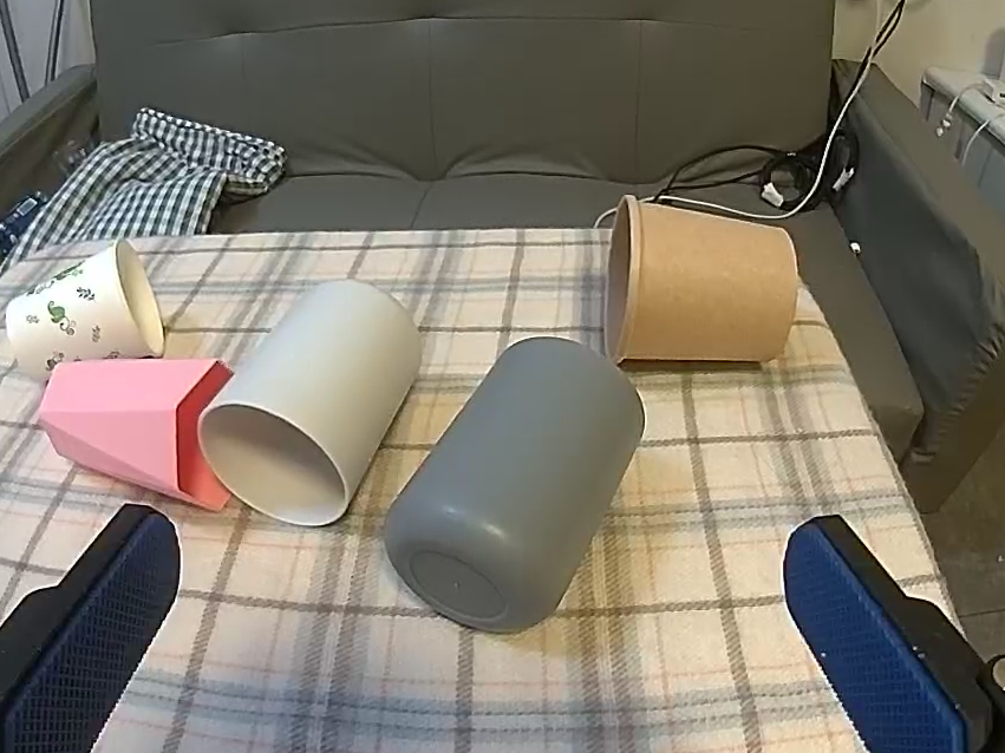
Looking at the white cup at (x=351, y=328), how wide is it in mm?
67 mm
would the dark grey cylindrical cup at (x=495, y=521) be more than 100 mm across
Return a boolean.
false
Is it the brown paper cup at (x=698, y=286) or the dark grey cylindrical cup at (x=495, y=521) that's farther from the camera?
the brown paper cup
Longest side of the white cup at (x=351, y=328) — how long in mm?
115 mm
